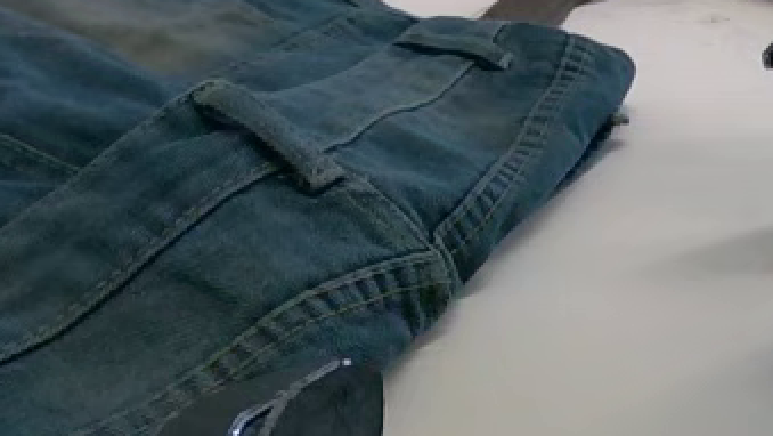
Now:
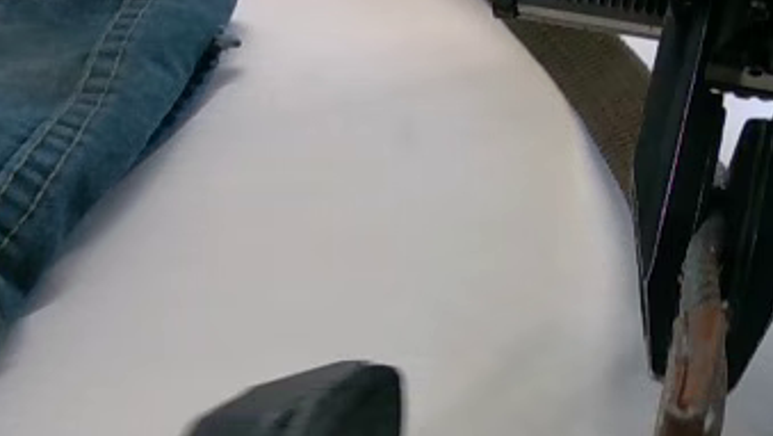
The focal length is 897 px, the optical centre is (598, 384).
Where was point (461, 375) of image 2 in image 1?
[771, 404]
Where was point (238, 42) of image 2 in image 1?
[627, 120]
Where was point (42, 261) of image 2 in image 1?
[479, 262]
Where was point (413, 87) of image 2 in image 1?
[760, 174]
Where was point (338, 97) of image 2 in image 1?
[699, 173]
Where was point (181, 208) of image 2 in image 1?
[575, 241]
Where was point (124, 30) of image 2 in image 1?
[552, 103]
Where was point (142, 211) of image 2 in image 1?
[547, 238]
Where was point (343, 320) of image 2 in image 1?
[684, 345]
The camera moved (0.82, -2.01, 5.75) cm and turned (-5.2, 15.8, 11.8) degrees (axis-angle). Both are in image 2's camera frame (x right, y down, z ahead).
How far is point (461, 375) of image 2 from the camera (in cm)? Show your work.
Same point in image 1: (771, 404)
Lens distortion: small
Without the rotation = (771, 404) rotated by (5.2, -15.8, -11.8) degrees = (515, 313)
Disparity in y = 313 - 375 = -62 px
Pixels from centre = 313 - 384 = -71 px
Depth = (focal length * move down - pixels from centre * move ahead) / disparity = (897 * (-2.01) - (-71) * 5.75) / (-62) = (-1802.97 - (-408.25)) / (-62) = -1394.72 / (-62) = 22.5 cm
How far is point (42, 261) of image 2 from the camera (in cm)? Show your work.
Same point in image 1: (479, 262)
Lens distortion: too large to triangulate
Estimated depth ≈ 22.5 cm
